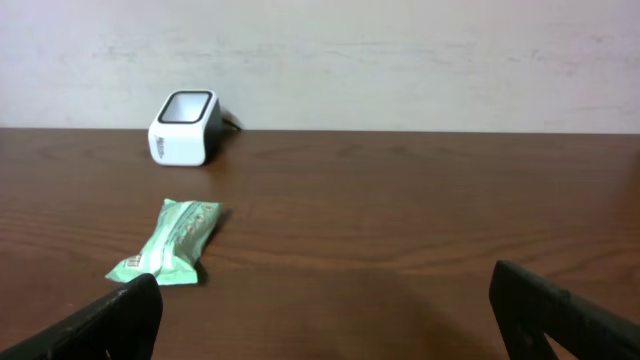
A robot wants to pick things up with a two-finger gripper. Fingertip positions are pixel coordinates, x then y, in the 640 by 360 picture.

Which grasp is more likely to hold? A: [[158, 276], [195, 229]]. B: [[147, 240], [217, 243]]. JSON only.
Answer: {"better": "B", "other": "too_narrow"}

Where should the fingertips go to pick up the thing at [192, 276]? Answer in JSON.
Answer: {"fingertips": [[141, 244], [222, 244]]}

